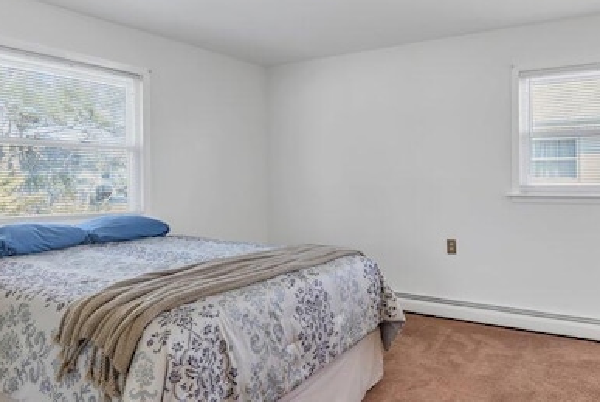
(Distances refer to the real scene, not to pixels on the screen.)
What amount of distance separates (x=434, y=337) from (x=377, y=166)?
5.13 feet

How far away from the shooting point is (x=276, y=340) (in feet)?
6.05

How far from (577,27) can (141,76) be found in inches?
129

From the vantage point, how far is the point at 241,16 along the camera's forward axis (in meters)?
3.32

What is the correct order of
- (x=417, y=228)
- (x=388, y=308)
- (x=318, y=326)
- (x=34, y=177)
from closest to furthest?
(x=318, y=326) → (x=388, y=308) → (x=34, y=177) → (x=417, y=228)

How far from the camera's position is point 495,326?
3.45 metres

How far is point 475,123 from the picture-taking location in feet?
11.6

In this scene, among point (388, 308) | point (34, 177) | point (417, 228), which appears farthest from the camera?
point (417, 228)

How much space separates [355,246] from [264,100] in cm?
178

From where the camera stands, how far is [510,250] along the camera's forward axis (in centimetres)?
341

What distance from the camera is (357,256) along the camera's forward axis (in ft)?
8.52

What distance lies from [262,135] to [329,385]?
10.1ft

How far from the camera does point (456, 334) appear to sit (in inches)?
130

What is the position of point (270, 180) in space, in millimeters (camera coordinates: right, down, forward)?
(-281, -213, 4868)

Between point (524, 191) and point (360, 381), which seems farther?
point (524, 191)

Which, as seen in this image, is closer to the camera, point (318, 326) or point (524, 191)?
point (318, 326)

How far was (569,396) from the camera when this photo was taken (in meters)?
2.31

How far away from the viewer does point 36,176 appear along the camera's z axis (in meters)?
3.26

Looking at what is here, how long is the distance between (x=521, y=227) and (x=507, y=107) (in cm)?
93

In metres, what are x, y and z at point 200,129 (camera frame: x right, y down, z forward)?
(-0.85, -0.63, 4.20)

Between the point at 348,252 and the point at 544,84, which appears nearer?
the point at 348,252

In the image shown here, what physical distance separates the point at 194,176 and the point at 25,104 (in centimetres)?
134

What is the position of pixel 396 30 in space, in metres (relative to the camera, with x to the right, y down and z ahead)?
(0.76, -1.34, 3.51)
